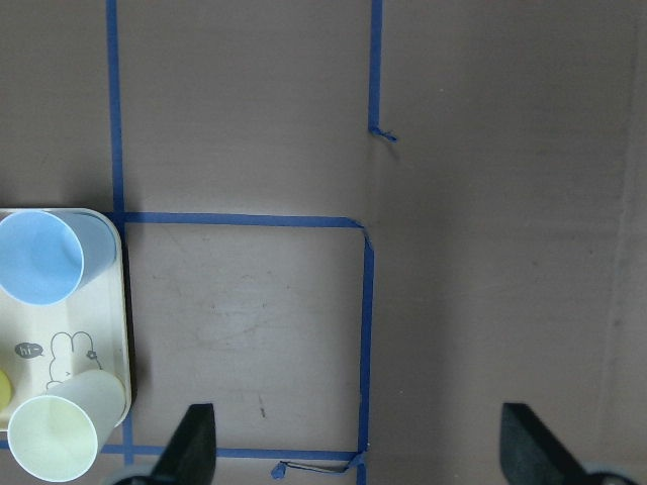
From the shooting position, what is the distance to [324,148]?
1.436 feet

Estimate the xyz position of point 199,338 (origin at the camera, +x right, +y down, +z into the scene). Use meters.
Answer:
(-0.126, 0.094, 0.466)

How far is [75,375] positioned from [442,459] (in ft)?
1.256

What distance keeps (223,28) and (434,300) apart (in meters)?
0.321

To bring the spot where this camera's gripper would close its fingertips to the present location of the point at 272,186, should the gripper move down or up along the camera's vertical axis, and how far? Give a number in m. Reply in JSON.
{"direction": "up", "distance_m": 0.112}

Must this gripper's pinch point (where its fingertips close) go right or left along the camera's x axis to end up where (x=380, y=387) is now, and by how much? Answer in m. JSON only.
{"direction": "right", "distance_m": 0.042}

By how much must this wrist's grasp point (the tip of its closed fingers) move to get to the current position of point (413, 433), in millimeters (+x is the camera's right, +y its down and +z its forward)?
(77, 135, 317)

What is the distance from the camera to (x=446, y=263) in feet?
1.482

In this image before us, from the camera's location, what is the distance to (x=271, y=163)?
441mm

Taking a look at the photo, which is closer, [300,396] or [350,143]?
[350,143]

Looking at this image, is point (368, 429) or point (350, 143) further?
point (368, 429)

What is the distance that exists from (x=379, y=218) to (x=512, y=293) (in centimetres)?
14.8

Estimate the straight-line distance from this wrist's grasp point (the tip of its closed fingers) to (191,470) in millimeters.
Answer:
62

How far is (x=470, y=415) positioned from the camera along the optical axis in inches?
18.63

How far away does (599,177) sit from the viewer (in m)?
0.438

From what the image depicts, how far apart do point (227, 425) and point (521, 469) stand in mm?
401

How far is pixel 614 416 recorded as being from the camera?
47.2cm

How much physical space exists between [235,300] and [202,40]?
0.800 ft

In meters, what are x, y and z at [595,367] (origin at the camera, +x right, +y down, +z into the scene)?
(0.268, 0.122, 0.464)

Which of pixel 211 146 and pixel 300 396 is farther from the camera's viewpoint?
pixel 300 396

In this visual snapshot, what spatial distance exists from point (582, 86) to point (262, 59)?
11.56 inches

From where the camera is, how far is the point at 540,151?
436mm

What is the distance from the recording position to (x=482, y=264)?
1.481ft

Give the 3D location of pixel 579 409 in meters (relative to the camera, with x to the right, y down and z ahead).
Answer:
(0.255, 0.167, 0.471)

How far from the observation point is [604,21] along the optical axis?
1.375ft
